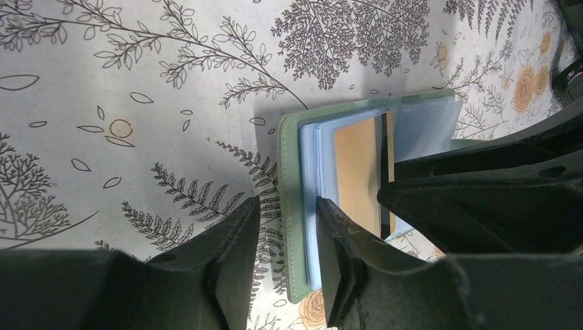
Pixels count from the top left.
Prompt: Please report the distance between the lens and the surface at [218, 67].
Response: 12.8 cm

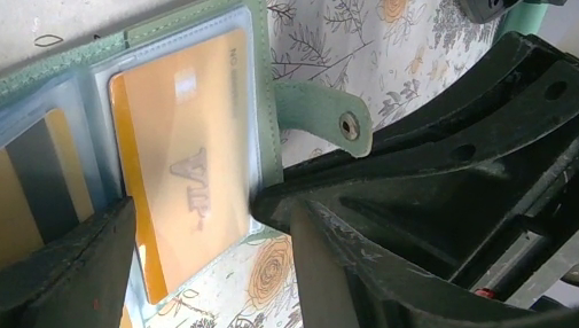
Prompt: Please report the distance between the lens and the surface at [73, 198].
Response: 12.0 cm

